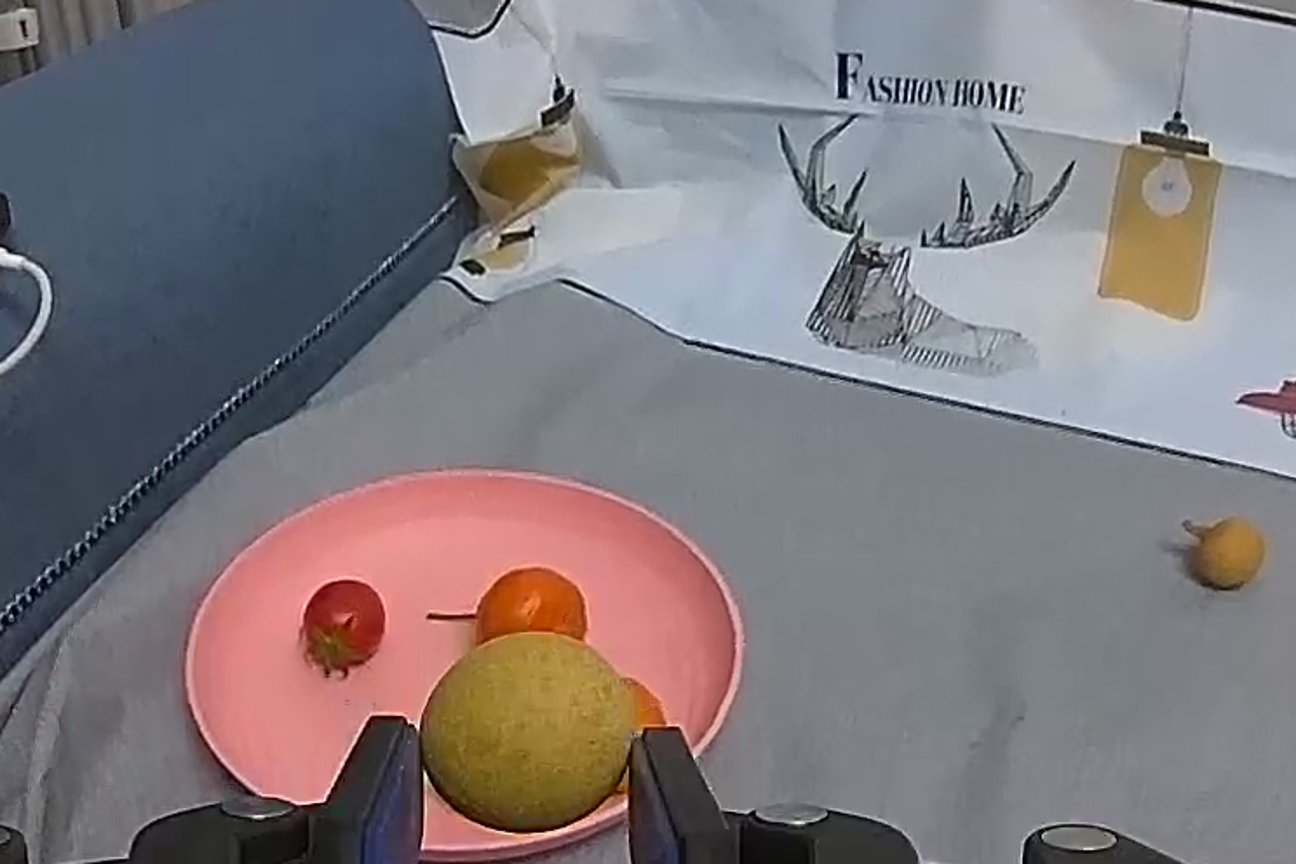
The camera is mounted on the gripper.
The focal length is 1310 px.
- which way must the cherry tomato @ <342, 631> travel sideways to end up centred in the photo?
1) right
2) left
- 1) right
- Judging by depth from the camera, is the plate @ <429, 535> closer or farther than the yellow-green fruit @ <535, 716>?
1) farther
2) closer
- 1) farther
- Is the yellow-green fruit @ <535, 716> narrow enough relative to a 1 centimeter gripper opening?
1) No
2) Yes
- 1) No
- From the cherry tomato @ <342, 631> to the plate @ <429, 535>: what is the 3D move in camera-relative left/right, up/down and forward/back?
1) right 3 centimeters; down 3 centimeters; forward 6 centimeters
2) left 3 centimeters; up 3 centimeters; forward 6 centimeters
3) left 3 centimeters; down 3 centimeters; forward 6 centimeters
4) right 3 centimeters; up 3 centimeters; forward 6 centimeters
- 4) right 3 centimeters; up 3 centimeters; forward 6 centimeters
